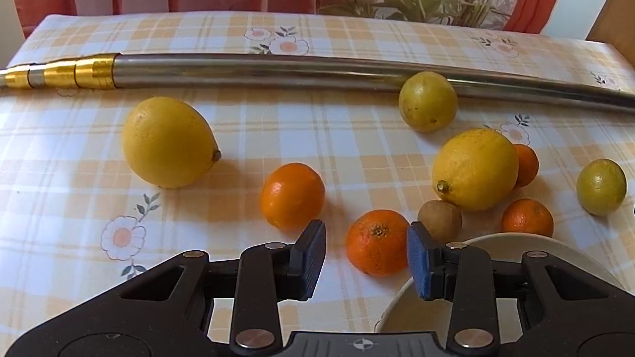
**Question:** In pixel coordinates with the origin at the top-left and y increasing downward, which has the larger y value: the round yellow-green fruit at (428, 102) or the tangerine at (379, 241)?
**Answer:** The tangerine.

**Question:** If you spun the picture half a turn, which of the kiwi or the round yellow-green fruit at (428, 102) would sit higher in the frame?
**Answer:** The kiwi.

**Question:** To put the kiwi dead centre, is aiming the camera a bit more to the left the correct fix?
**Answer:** No.

